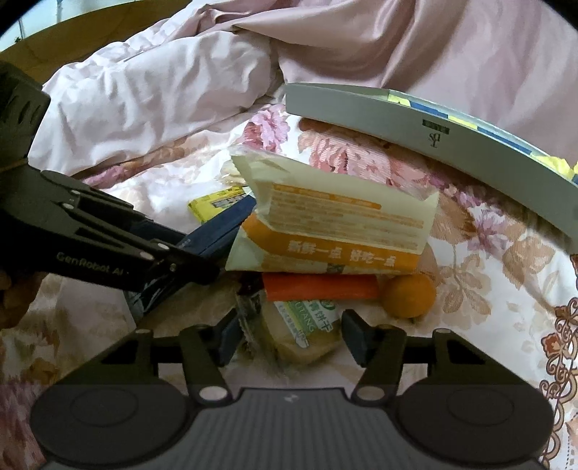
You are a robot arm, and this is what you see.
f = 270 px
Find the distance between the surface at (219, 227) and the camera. 7.3 in
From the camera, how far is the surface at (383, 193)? 5.5 in
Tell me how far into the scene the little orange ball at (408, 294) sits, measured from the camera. 6.2 in
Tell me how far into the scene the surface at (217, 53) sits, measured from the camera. 12.9 in
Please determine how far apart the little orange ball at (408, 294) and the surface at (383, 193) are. 2.6 in
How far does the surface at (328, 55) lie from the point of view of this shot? 14.8 in
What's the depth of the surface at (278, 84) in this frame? 17.4 in
